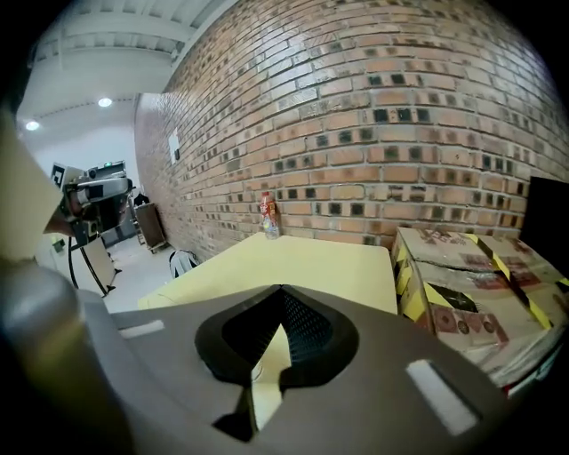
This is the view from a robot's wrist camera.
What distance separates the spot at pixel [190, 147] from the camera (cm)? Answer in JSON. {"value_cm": 79.9}
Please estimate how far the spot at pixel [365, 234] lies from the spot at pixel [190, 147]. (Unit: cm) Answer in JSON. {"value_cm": 121.7}
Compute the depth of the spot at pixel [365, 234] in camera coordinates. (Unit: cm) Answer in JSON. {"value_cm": 42.8}
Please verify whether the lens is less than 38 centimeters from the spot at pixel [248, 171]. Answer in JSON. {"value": false}
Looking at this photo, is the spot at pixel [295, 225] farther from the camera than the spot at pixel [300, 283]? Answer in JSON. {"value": true}
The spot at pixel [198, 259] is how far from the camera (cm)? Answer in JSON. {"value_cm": 143.9}
